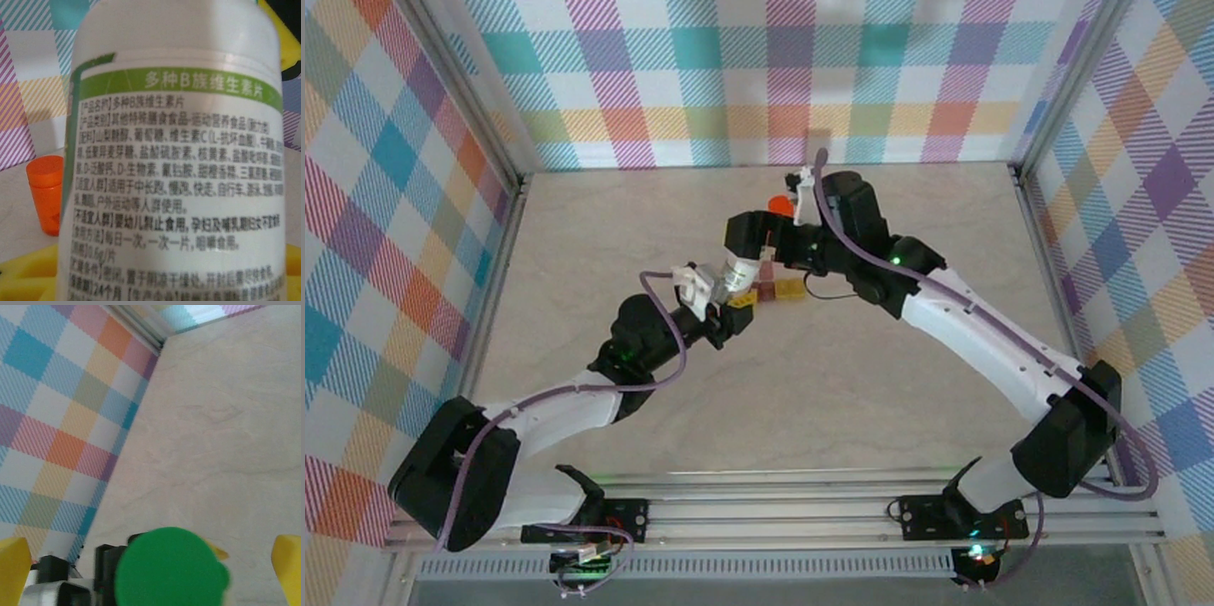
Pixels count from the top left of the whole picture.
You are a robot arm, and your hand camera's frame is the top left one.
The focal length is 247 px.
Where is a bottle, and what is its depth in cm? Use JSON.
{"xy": [176, 163], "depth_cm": 4.2}
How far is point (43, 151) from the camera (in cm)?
55.2
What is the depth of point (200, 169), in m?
0.042
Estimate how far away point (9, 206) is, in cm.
40.6
